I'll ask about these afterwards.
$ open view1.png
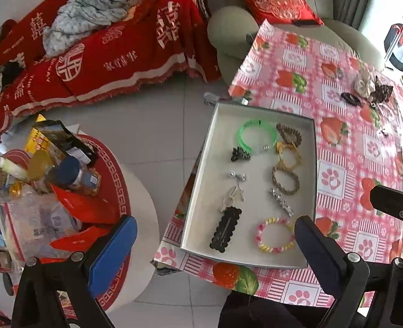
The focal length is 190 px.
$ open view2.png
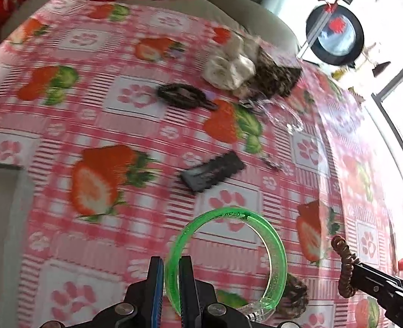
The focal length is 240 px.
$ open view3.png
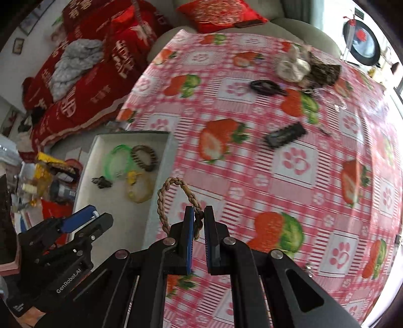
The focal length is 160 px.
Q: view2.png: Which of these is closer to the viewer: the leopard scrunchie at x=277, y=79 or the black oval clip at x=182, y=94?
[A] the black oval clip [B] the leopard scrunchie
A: [A]
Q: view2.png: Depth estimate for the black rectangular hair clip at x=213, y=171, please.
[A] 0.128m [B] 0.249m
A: [B]
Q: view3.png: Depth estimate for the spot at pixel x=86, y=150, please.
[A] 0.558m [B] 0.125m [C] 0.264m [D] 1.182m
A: [D]
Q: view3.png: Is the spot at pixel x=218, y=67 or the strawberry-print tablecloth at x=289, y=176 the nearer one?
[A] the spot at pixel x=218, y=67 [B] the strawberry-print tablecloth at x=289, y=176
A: [B]
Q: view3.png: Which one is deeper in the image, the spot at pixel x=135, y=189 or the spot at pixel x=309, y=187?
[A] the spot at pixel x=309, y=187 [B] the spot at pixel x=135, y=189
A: [B]
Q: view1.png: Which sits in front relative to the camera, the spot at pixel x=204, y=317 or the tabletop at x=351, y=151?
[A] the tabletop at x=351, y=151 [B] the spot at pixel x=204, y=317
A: [A]
